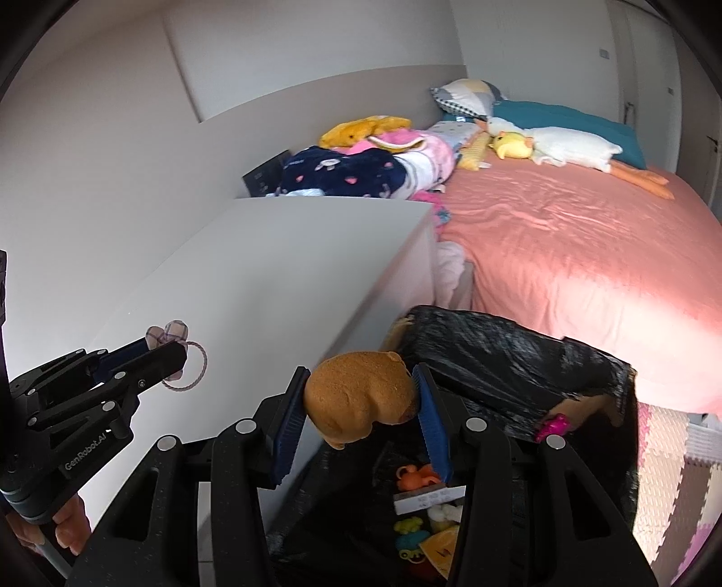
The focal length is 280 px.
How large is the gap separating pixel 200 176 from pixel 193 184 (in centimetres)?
2.5

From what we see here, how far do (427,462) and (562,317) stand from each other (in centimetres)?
55.3

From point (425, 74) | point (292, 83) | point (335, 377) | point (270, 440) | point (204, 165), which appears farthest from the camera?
point (425, 74)

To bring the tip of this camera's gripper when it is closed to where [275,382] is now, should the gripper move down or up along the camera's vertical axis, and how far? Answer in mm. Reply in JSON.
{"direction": "down", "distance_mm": 29}

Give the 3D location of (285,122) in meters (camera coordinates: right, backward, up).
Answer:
(-0.213, -0.635, 0.508)

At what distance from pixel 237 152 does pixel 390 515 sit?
2.653ft

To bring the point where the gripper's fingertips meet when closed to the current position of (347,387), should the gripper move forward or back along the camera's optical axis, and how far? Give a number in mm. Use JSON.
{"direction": "back", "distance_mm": 30}

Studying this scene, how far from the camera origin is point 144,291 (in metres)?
0.412

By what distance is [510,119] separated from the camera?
1.159 m

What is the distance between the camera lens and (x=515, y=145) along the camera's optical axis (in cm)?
99.6

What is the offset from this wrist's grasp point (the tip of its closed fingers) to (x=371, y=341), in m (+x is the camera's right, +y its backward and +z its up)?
(0.009, -0.164, -0.003)

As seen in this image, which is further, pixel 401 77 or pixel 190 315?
pixel 401 77

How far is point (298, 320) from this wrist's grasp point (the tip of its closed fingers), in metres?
0.146

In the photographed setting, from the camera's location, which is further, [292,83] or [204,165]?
[292,83]

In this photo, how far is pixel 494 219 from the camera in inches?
29.42

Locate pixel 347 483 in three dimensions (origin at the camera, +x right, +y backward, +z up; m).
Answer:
(-0.017, -0.295, -0.224)

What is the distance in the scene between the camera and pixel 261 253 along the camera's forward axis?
0.365m

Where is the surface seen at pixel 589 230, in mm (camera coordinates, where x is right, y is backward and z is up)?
(722, -636, 234)

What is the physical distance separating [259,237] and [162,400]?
27.5 centimetres

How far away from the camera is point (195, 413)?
211 millimetres

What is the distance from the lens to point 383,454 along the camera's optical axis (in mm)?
404

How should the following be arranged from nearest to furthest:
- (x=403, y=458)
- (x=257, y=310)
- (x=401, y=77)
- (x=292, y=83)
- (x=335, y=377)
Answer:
1. (x=335, y=377)
2. (x=257, y=310)
3. (x=403, y=458)
4. (x=292, y=83)
5. (x=401, y=77)

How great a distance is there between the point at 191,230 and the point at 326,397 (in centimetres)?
60.5

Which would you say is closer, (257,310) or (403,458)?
(257,310)

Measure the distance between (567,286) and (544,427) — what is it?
0.424m

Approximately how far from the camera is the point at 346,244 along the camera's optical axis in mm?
326

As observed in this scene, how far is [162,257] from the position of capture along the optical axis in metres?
0.484
